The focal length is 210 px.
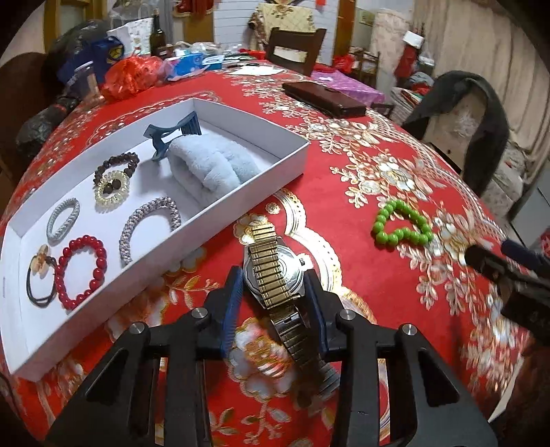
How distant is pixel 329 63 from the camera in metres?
2.498

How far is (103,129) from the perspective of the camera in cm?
29.3

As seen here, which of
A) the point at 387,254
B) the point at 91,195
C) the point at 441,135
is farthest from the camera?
the point at 441,135

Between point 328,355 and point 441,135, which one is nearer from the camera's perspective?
point 328,355

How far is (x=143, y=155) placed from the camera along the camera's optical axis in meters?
0.216

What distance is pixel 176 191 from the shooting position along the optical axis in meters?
0.173

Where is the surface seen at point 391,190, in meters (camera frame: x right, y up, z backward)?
(0.123, 0.036, -0.192)

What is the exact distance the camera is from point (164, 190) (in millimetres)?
174

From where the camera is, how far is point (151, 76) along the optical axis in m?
0.451

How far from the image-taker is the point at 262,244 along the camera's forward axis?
132mm

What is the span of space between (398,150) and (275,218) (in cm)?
22.3

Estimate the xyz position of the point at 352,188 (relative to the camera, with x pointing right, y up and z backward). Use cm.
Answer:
(7.6, 3.4, -18.9)

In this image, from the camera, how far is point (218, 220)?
0.453 feet

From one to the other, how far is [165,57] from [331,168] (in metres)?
0.895

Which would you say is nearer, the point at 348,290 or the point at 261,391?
the point at 261,391

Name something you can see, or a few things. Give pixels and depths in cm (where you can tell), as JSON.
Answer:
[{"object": "gold-and-silver wristwatch", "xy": [271, 264], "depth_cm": 12.2}, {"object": "green bead bracelet", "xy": [400, 223]}, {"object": "white box", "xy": [240, 192], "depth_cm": 13.6}, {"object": "pale blue cloth", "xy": [209, 161], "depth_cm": 14.1}]

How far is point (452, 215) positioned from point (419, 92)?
2928mm

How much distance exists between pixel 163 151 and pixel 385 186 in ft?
0.754
